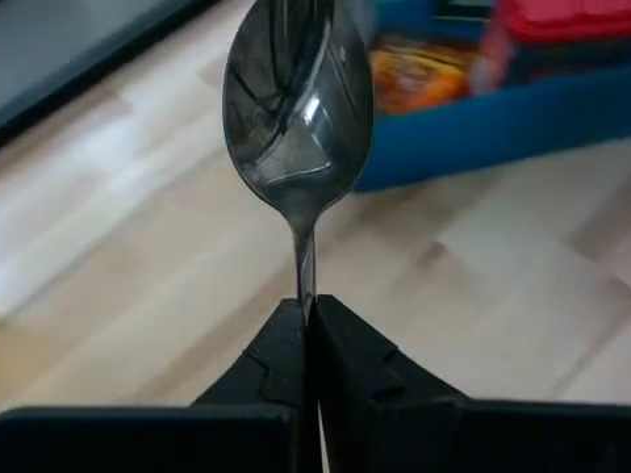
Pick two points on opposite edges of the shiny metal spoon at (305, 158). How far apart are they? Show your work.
Physical size ≈ 3.7 cm
Endpoints: (232, 158), (366, 158)
Apparent size = 366 - 232 = 134 px
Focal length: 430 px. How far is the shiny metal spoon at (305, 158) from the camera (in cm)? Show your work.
Distance from the camera = focal length · physical size / apparent size = 430 · 3.7 / 134 = 11.9 cm
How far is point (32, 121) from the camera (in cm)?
32.9
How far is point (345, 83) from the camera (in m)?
0.111
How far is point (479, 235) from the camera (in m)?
0.227
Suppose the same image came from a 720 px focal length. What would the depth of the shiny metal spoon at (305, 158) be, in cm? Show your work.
Distance from the camera = focal length · physical size / apparent size = 720 · 3.7 / 134 = 19.9 cm
